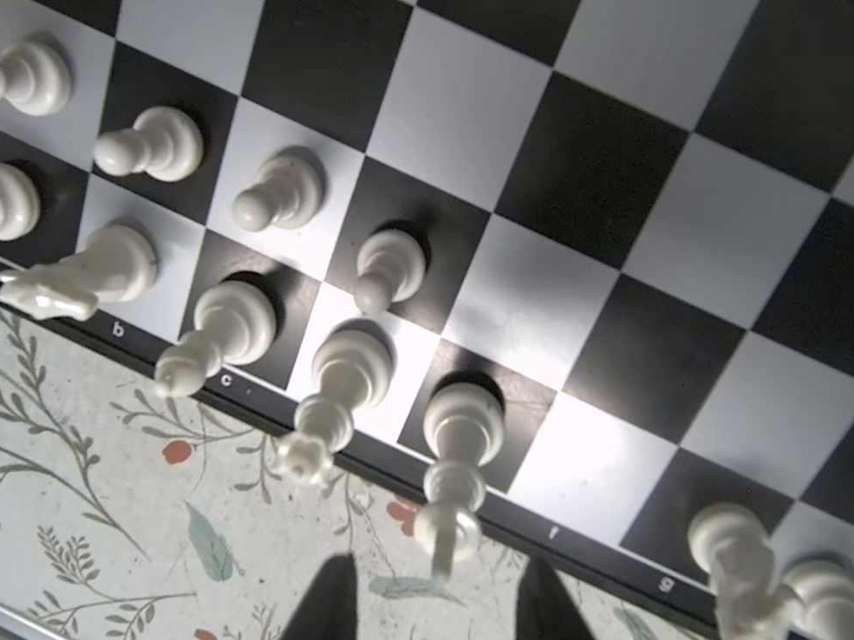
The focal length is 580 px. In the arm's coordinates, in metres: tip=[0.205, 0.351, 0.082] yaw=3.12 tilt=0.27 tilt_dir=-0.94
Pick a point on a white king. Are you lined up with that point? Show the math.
White king: at (460, 421)
Going straight down, the gripper lands at: (446, 519)
Gap right in the image ≈ -0.001 m
Gap up in the image ≈ 0.003 m
Image right, in the arm's axes = (cos(yaw), sin(yaw)) = (cos(3.12), sin(3.12)) = (-1.000, 0.022)
Image up, in the arm's axes = (-sin(yaw), cos(yaw)) = (-0.022, -1.000)
Move = gap right * image right + gap up * image up = -0.001 * (-1.000, 0.022) + 0.003 * (-0.022, -1.000) = (0.001, -0.003) m
Goal = tip + move = (0.205, 0.351) + (0.001, -0.003) = (0.206, 0.348) m
Distance to move = sqrt(0.001^2 + (-0.003)^2) = 0.003 m
Lined up (within 0.02 m)? 0.003 < 0.02, so yes
